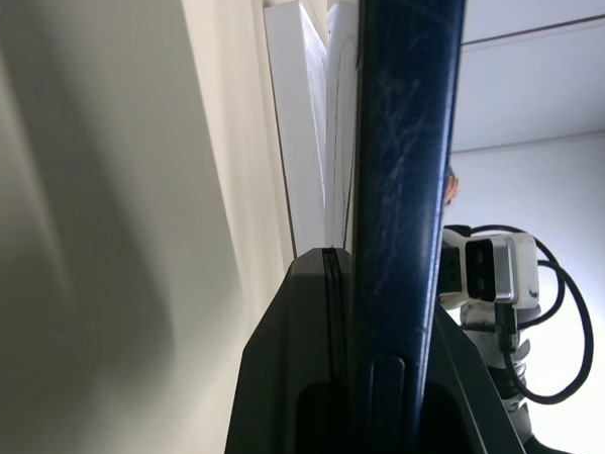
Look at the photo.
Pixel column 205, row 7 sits 16 cm from the camera.
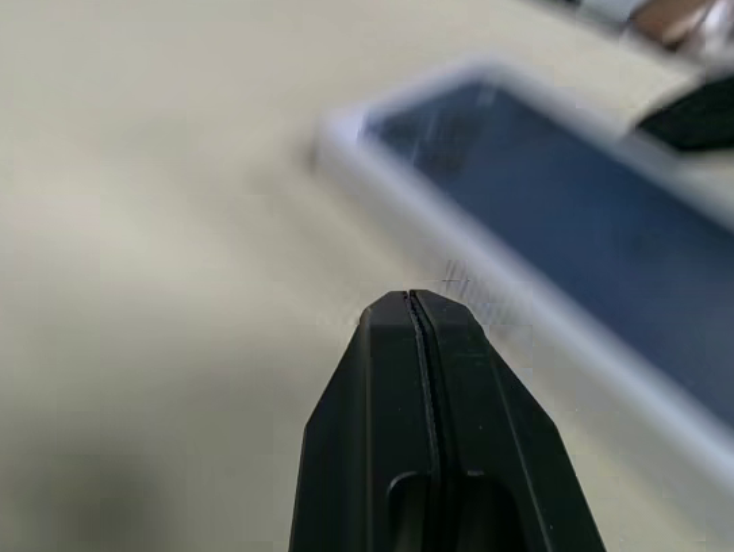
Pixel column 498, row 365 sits 7 cm from the camera.
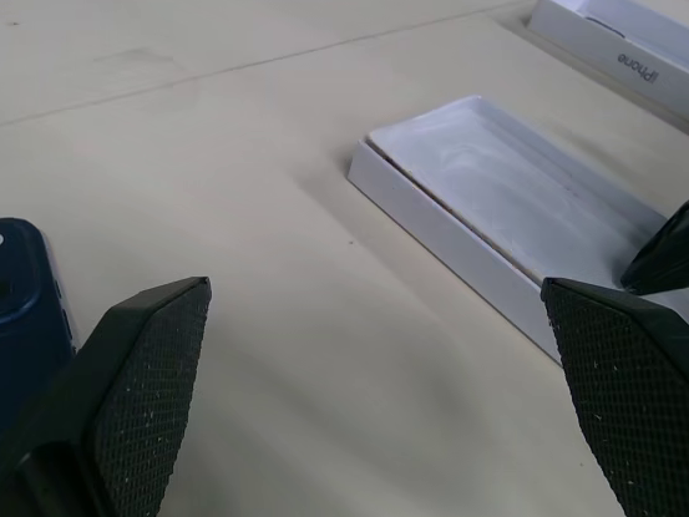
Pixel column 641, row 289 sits 20 cm from the camera.
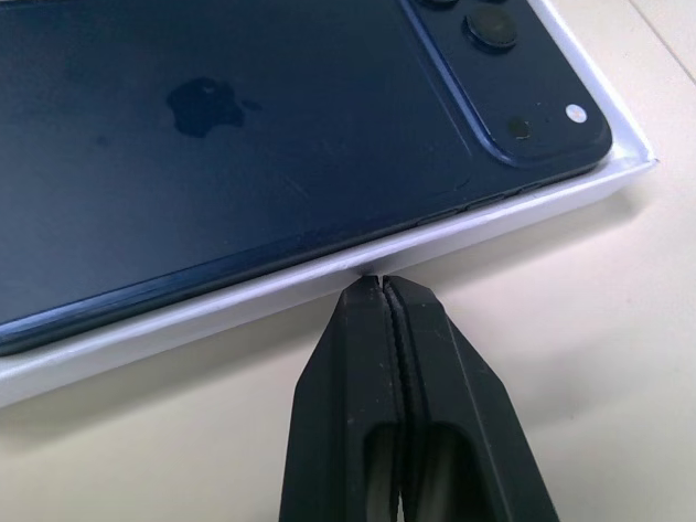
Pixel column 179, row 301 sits 8 cm from the camera.
